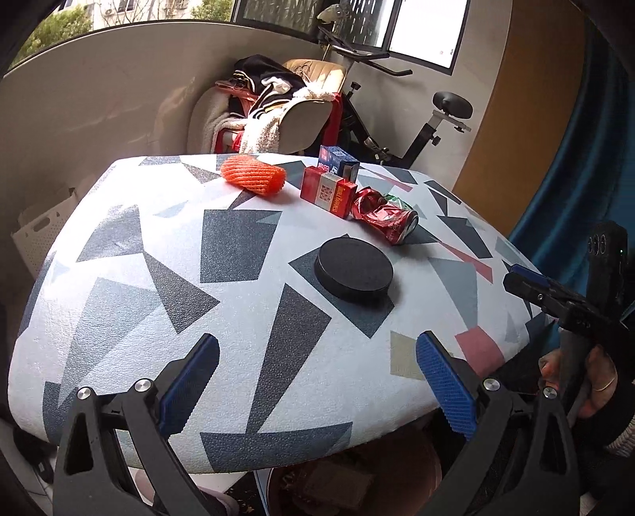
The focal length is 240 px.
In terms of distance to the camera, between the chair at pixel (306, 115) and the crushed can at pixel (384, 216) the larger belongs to the chair.
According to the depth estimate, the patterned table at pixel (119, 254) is 23 centimetres from the camera.
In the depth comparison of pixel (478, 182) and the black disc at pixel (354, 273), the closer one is the black disc at pixel (354, 273).
